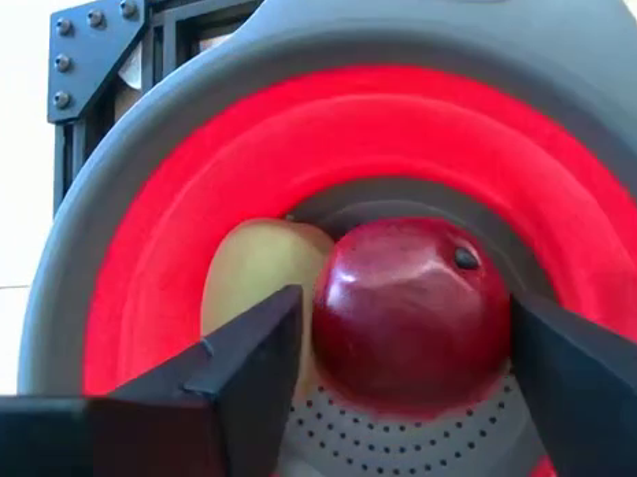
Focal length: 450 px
If the dark red apple were pushed directly away from the yellowish fruit seen at (x=271, y=252), would it move to the right or left in the image?
Answer: right
Which would a lidar pulse from the camera bounce back from later: the yellowish fruit seen at (x=271, y=252) or the dark red apple?
Answer: the yellowish fruit
Suppose this photo were printed on window glass so it reads correctly from indoors. Seen from indoors, is the yellowish fruit seen at (x=271, y=252) to the left or right of the dark red apple?
Answer: left
In a top-to-bottom list of what's in the photo, would the dark red apple be placed ahead of the yellowish fruit seen at (x=271, y=252)?
Answer: no
In a depth map coloured red for near and blue for far, would the yellowish fruit seen at (x=271, y=252) be redder than the dark red apple?
Answer: no
